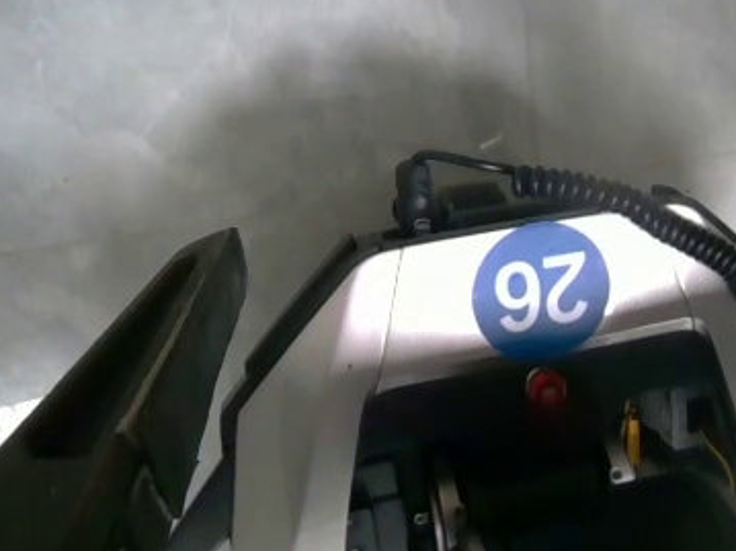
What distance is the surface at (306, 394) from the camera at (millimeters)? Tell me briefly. The z-distance from the camera to the surface at (306, 394) is 461 mm.
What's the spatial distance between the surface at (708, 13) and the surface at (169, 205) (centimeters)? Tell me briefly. Taking depth into account, the surface at (708, 13) and the surface at (169, 205) are 58 cm apart.
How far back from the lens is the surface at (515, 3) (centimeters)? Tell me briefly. From the viewpoint of this photo, the surface at (515, 3) is 64 cm away.
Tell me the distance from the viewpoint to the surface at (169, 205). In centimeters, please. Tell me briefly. The estimated depth of the surface at (169, 205) from the camera is 65 cm.
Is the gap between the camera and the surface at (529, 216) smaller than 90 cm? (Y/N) Y
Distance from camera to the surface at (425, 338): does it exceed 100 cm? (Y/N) N
